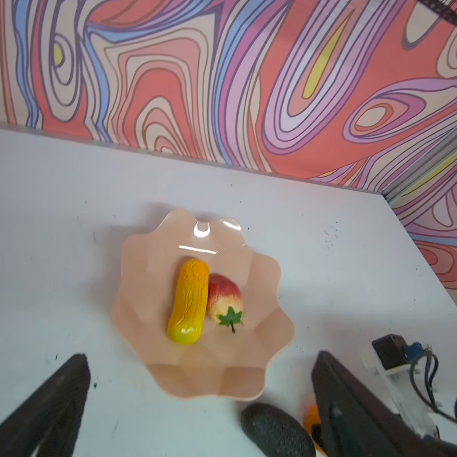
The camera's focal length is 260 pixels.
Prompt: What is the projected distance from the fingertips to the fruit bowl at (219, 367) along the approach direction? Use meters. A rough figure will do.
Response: Approximately 0.16 m.

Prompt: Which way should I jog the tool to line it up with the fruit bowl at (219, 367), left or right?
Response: Right.

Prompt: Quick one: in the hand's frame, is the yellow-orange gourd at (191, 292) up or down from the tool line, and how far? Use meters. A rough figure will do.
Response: Down 0.15 m.

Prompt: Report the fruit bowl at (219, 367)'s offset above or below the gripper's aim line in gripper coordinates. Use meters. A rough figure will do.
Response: Down 0.21 m.

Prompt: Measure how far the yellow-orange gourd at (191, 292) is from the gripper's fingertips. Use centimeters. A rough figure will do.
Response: Approximately 27 cm.

